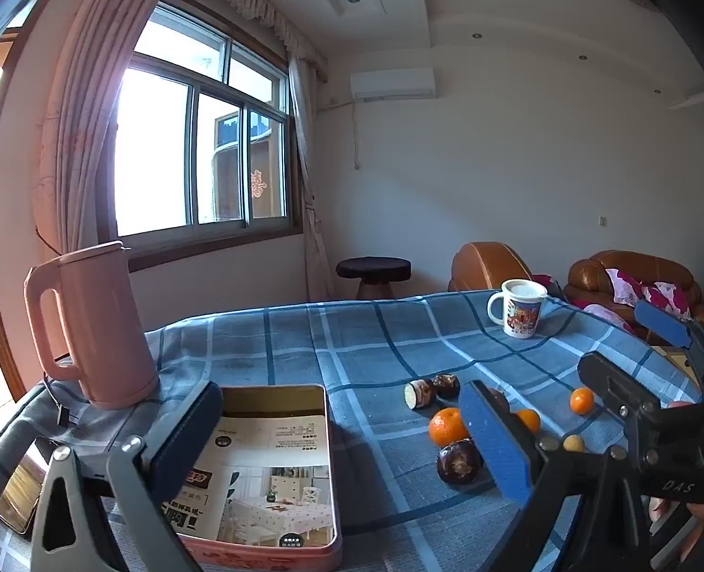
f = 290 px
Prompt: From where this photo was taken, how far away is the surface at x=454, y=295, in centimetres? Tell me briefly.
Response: From the viewpoint of this photo, the surface at x=454, y=295 is 59.2 cm away.

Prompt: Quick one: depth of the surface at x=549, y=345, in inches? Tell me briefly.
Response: The z-distance from the camera to the surface at x=549, y=345 is 17.7 in.

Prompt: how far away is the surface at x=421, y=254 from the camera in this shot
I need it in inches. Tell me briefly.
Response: The distance from the camera to the surface at x=421, y=254 is 101.9 in.

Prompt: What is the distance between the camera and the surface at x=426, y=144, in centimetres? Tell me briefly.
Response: The estimated depth of the surface at x=426, y=144 from the camera is 233.8 cm.

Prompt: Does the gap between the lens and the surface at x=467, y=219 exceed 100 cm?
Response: yes

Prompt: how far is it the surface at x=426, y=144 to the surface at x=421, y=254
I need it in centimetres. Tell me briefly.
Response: Straight-line distance, the surface at x=426, y=144 to the surface at x=421, y=254: 103.2 cm.

